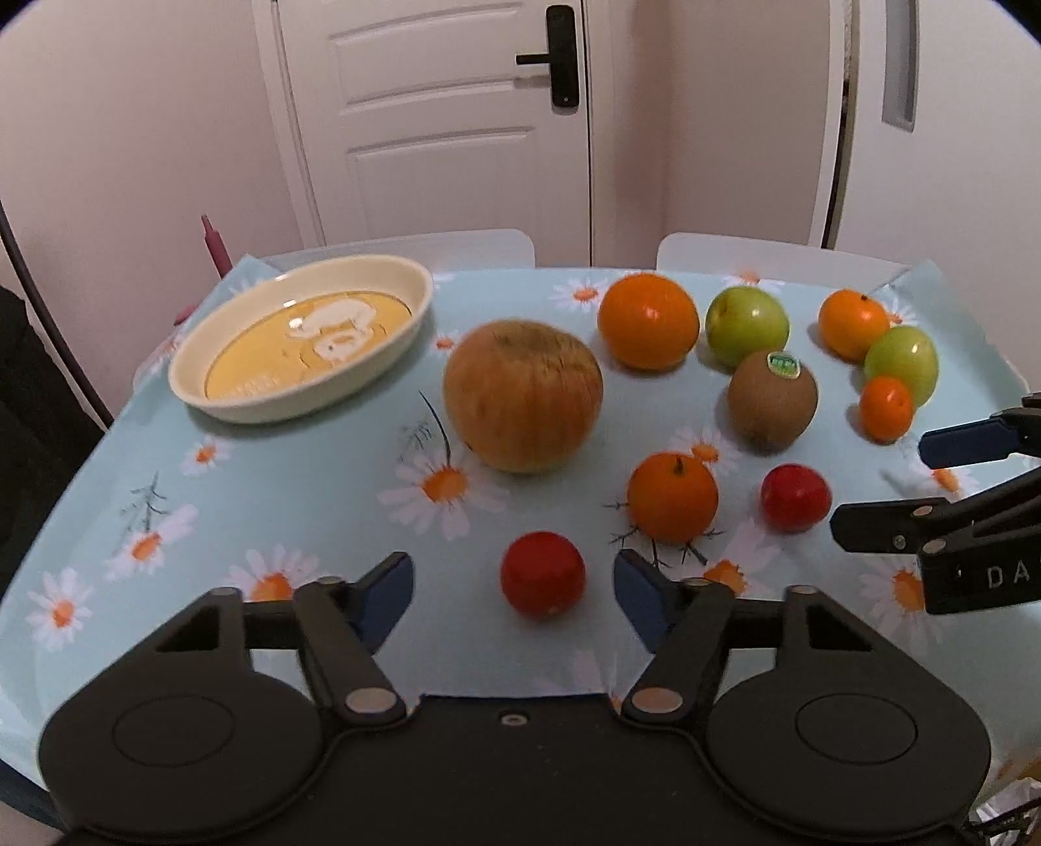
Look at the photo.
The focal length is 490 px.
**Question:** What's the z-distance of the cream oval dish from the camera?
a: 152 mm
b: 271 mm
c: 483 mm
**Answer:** b: 271 mm

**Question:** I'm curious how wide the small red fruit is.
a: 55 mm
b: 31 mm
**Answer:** b: 31 mm

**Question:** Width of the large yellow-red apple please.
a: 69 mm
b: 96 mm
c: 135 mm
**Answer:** a: 69 mm

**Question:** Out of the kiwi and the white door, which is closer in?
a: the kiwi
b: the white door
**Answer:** a: the kiwi

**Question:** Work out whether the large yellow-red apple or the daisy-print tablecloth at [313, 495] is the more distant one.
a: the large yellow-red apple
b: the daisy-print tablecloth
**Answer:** b: the daisy-print tablecloth

